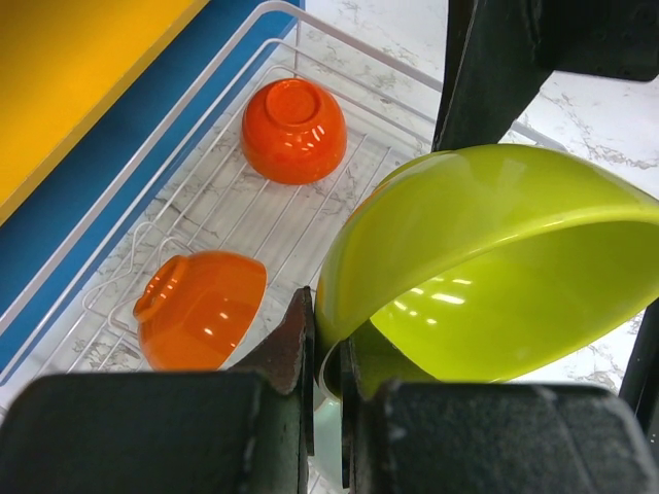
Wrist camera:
Would you mind estimating how wide the orange bowl at column 293, row 136 is?
A) 10.0 centimeters
B) 16.8 centimeters
A) 10.0 centimeters

Distance between the orange bowl at column 293, row 136 and the lime green bowl at column 460, row 225 please
A) 30.5 centimeters
B) 224.4 centimeters
C) 115.3 centimeters
D) 59.3 centimeters
A) 30.5 centimeters

From the camera, how far is the lime green bowl at column 460, row 225?
A) 8.6 centimeters
B) 15.5 centimeters
C) 4.8 centimeters
D) 2.7 centimeters
A) 8.6 centimeters

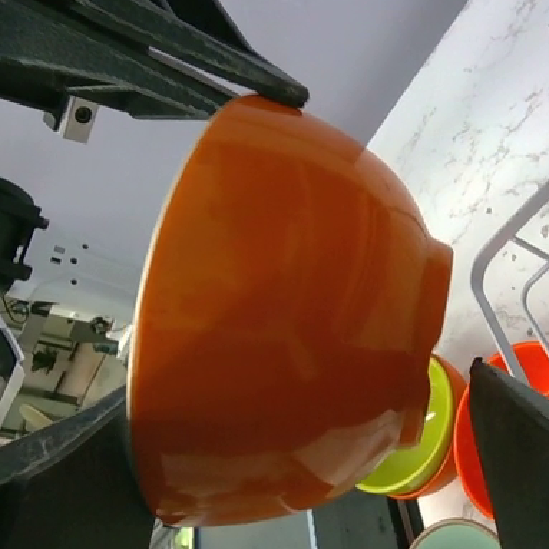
Distance between the orange bowl at column 293, row 300 and the lime green bowl at column 407, row 469 please
A) 33.1 centimeters
B) 53.4 centimeters
A) 33.1 centimeters

From the camera, how far is the lime green bowl at column 407, row 469?
A) 40.7 centimeters
B) 89.2 centimeters
C) 18.5 centimeters
D) 195.7 centimeters
A) 40.7 centimeters

